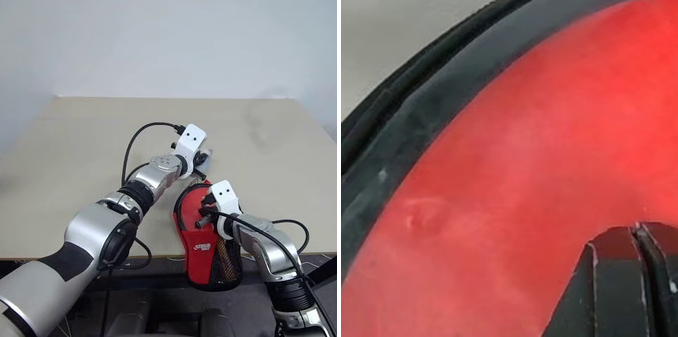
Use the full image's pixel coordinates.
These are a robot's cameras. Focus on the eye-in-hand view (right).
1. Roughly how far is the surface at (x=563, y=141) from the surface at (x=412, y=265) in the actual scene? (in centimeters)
It comes to 3 cm.
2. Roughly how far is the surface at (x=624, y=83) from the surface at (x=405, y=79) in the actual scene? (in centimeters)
It comes to 4 cm.
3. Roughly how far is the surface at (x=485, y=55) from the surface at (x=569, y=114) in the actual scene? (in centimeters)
It comes to 2 cm.
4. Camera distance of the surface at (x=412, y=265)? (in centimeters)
The depth is 10 cm.
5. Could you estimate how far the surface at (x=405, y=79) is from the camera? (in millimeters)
About 111 mm.
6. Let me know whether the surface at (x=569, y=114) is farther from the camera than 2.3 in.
yes
